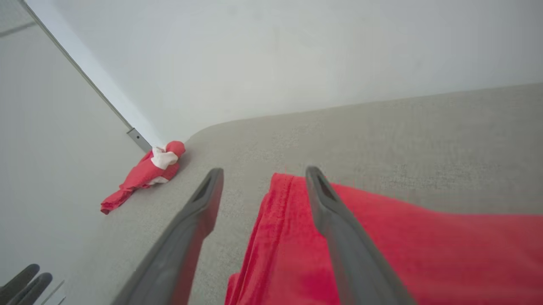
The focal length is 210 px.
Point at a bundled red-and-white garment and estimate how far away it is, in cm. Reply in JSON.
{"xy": [155, 170], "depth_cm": 38.0}
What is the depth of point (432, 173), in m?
0.18
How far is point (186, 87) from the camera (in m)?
0.73
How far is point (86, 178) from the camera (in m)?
0.84
